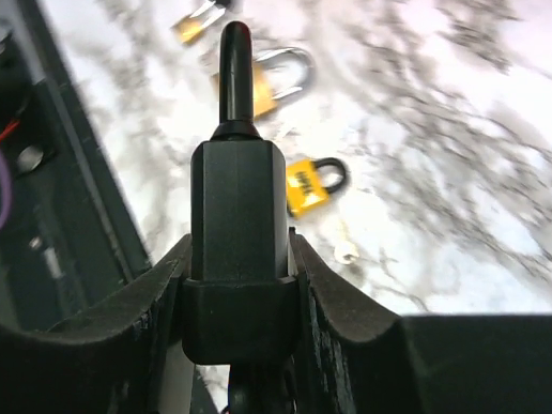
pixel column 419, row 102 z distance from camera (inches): 15.4
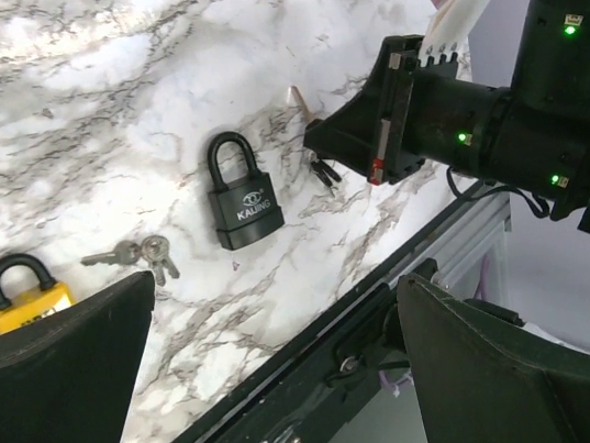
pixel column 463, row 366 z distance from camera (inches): 3.6
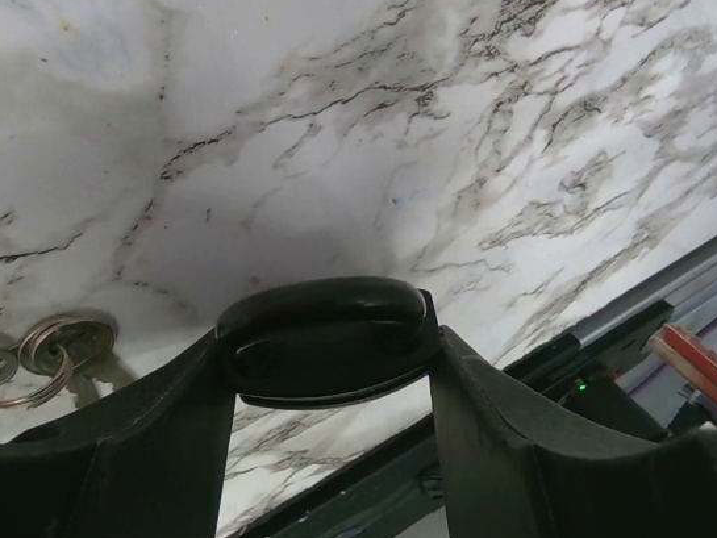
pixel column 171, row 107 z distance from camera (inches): 4.2
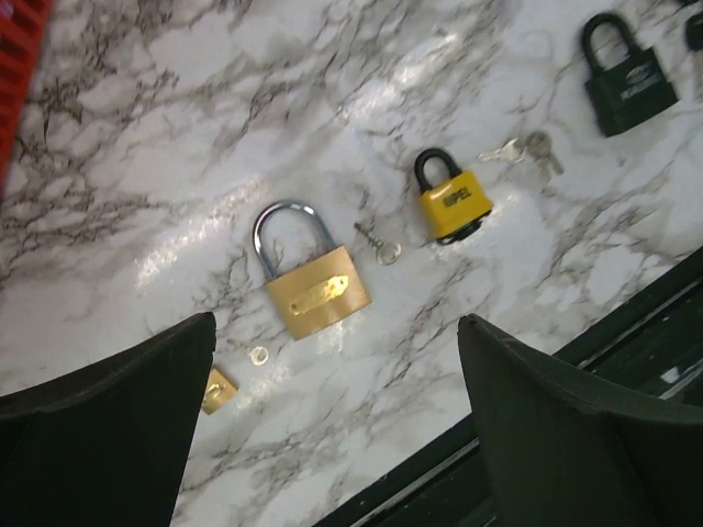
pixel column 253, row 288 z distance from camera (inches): 13.0
